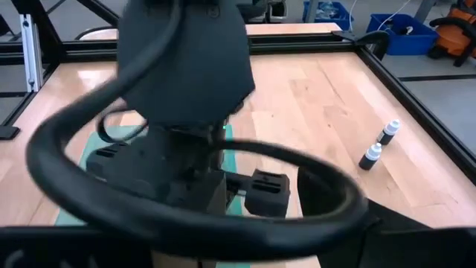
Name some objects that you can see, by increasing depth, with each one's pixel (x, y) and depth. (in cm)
1. small black bottle: [373, 153], 34.1 cm
2. small black bottle: [391, 129], 37.5 cm
3. orange vacuum cleaner: [457, 31], 211.4 cm
4. blue plastic bin: [422, 38], 220.9 cm
5. blue plastic bin: [341, 18], 252.9 cm

